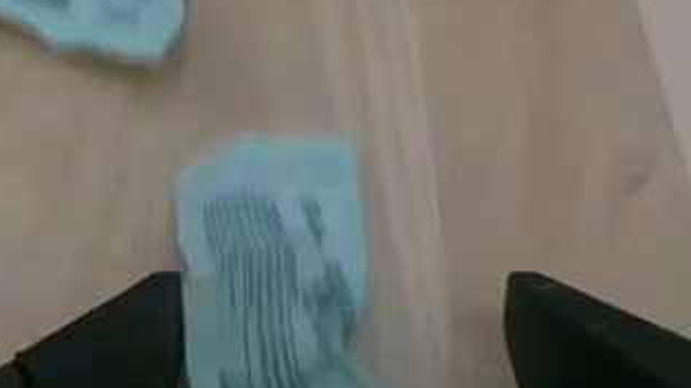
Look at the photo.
which is nearer, the sachet located at (x=278, y=325) or the surface at (x=626, y=45)
Reply in plain English.

Of the sachet located at (x=278, y=325) and the surface at (x=626, y=45), the lower depth value goes to the sachet located at (x=278, y=325).

Which object, the surface at (x=637, y=177) or the surface at (x=386, y=333), has more distance to the camera? Reply in plain English.

Out of the surface at (x=637, y=177) and the surface at (x=386, y=333), the one further from the camera is the surface at (x=637, y=177).

Determine whether the surface at (x=141, y=144) is positioned at a distance of less than 6 cm from the camera. Yes or no?

no

Tell me the distance from the camera to the surface at (x=432, y=234). (in cm) Reply in plain English.

Looking through the camera, the surface at (x=432, y=234) is about 12.5 cm away.

